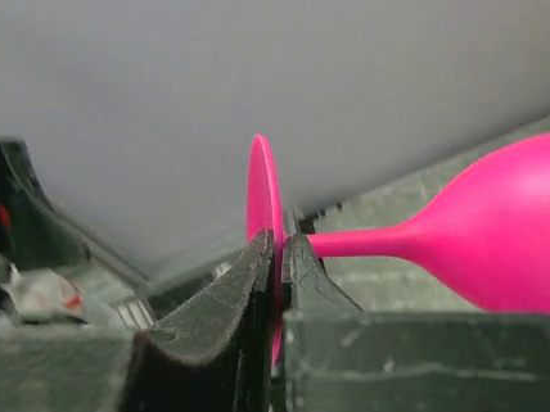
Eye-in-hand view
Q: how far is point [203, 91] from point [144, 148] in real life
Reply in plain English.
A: Somewhere around 12 cm.
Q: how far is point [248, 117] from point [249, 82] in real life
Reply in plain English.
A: Somewhere around 5 cm.
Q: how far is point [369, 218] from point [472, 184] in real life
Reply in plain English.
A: Somewhere around 61 cm.
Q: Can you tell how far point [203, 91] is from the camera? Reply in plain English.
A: I'd estimate 64 cm.
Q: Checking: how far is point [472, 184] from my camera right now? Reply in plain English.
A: It's 18 cm away.
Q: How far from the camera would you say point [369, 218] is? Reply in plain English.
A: Depth: 78 cm.
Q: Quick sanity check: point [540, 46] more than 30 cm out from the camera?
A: yes
